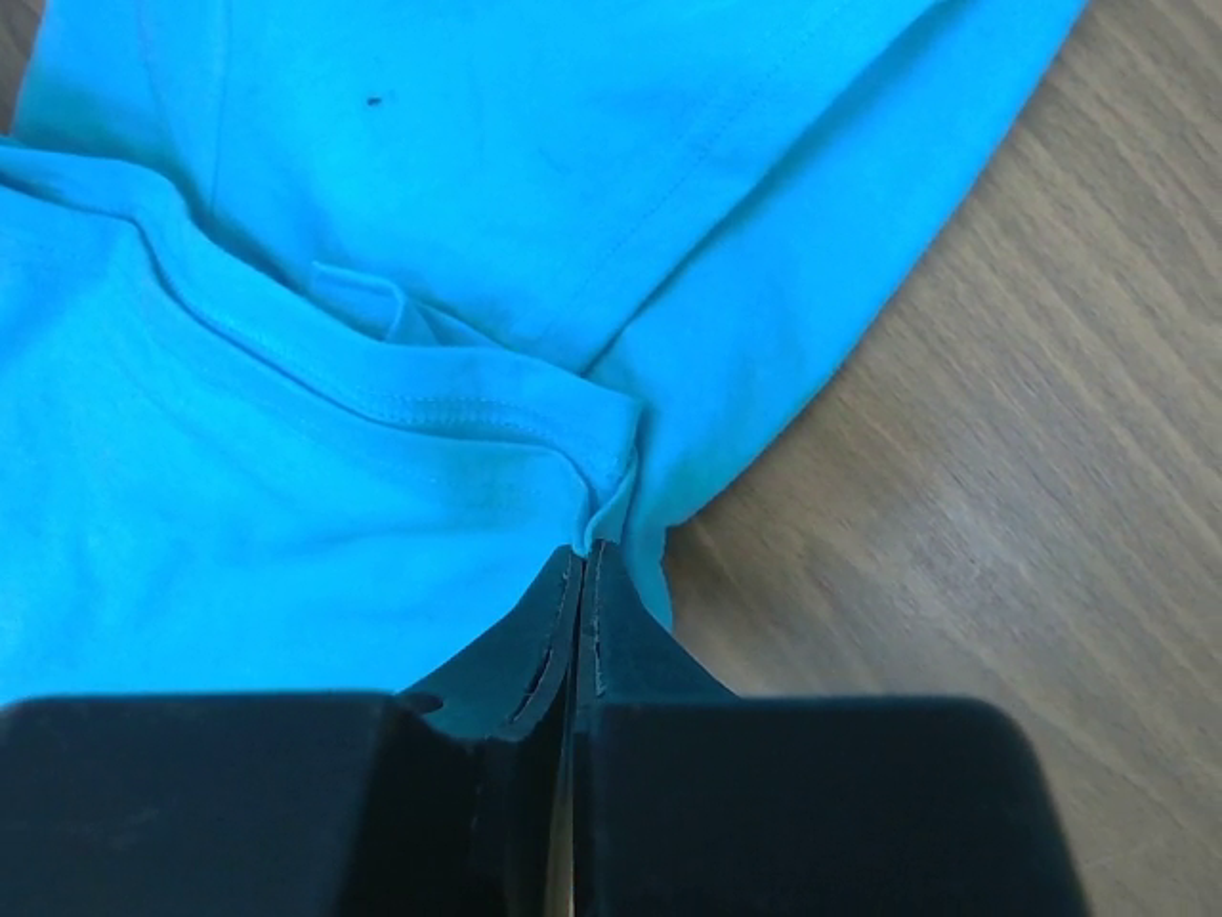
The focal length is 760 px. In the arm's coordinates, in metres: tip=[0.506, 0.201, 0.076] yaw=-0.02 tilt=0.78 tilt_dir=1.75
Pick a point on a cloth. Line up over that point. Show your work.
Cloth: at (545, 249)
Spot straight below the gripper: (611, 537)
Gap right in the image ≈ -0.016 m
Gap up in the image ≈ 0.066 m
Image right, in the arm's axes = (cos(yaw), sin(yaw)) = (cos(-0.02), sin(-0.02)) = (1.000, -0.020)
Image up, in the arm's axes = (-sin(yaw), cos(yaw)) = (0.020, 1.000)
Move = gap right × image right + gap up × image up = -0.016 × (1.000, -0.020) + 0.066 × (0.020, 1.000) = (-0.015, 0.066) m
New position = tip + move = (0.506, 0.201) + (-0.015, 0.066) = (0.491, 0.267) m
Length of the move = √((-0.015)² + 0.066²) = 0.068 m
Already lined up (within 0.02 m)? 0.068 ≥ 0.02, so no
